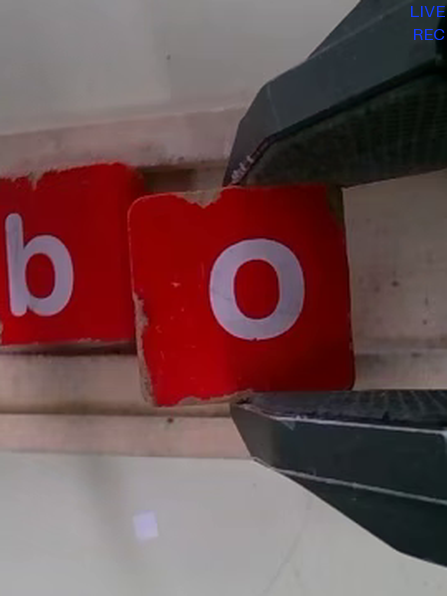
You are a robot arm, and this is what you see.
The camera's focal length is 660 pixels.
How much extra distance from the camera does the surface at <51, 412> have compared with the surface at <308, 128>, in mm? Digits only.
50
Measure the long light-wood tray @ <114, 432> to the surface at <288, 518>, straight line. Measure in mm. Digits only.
36
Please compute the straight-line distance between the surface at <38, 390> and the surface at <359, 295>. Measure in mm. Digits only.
63
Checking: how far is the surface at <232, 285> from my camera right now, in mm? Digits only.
95
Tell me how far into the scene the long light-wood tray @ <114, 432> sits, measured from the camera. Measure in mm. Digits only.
122
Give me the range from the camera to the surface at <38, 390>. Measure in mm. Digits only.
125
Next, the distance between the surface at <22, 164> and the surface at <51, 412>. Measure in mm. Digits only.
48
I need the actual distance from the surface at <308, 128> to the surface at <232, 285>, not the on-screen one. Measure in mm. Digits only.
28
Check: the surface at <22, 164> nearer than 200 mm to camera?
Yes
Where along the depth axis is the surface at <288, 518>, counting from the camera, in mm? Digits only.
116
